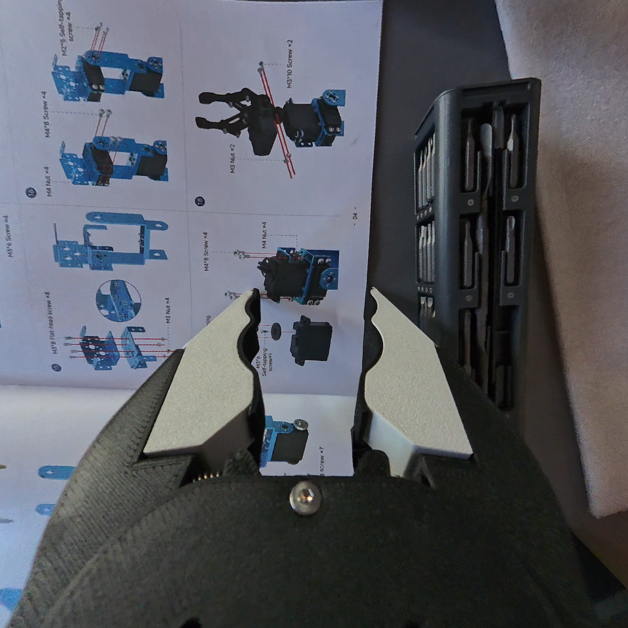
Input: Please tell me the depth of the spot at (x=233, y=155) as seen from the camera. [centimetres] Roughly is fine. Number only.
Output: 14
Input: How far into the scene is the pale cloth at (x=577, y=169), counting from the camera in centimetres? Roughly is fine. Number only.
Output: 14
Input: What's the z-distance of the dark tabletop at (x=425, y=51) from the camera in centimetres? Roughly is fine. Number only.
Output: 14
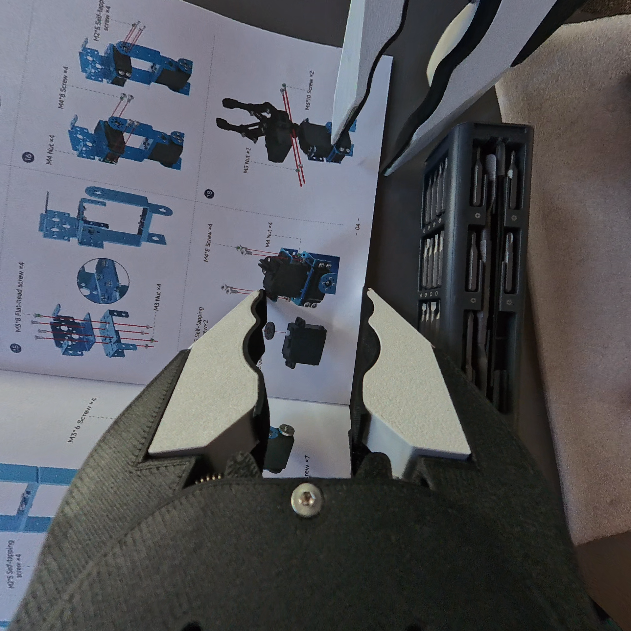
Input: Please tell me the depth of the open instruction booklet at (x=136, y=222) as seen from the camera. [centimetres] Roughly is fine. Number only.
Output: 14
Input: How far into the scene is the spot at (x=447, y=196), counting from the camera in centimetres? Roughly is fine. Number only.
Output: 13
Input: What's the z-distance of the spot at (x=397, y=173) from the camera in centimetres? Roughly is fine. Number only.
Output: 16
